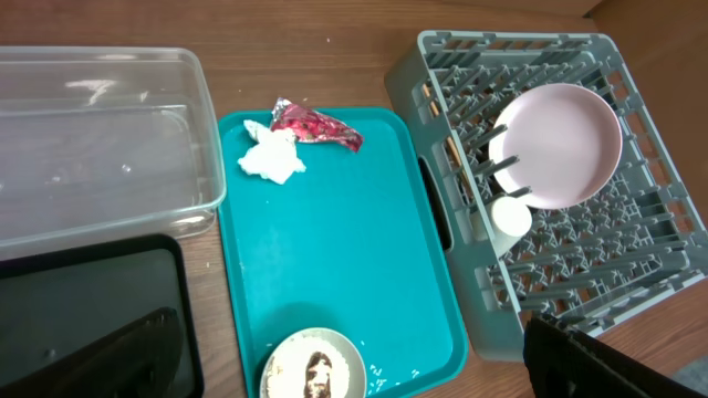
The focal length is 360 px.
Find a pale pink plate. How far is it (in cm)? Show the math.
Location: (561, 136)
Endpoints: (555, 84), (555, 208)
Size in the image = 208 − 84 = 124 px
Real size ≈ 18.1 cm
Depth = focal length × real size ÷ size in the image = 360 × 18.1 ÷ 124 = 52.5 cm
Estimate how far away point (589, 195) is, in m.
0.502
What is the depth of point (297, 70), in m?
0.561
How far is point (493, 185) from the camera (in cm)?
61.3
